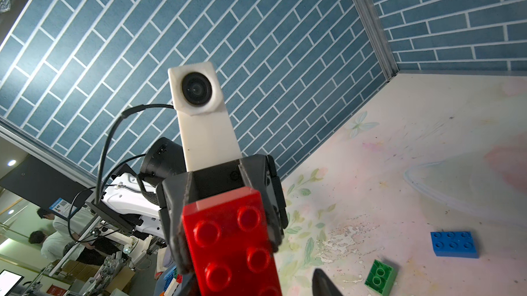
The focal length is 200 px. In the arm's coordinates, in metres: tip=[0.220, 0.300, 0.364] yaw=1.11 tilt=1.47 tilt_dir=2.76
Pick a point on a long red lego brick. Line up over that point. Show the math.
Long red lego brick: at (234, 257)
Spot straight below the gripper: below the image
Error right in the image ≈ 0.012 m
Error up in the image ≈ -0.009 m (measured in the arm's xy plane; from this camera angle, the point appears above the landing spot)
Image right, in the arm's axes = (cos(yaw), sin(yaw)) = (cos(1.11), sin(1.11)) = (0.445, 0.896)
Image up, in the arm's axes = (-sin(yaw), cos(yaw)) = (-0.896, 0.445)
Move = error right · image right + error up · image up = 0.012 · (0.445, 0.896) + (-0.009) · (-0.896, 0.445) = (0.013, 0.007) m
New position = tip + move = (0.220, 0.300) + (0.013, 0.007) = (0.233, 0.307) m
Distance to move = √(0.013² + 0.007²) = 0.015 m
Lined up already (within 0.02 m)? 0.015 < 0.02, so yes
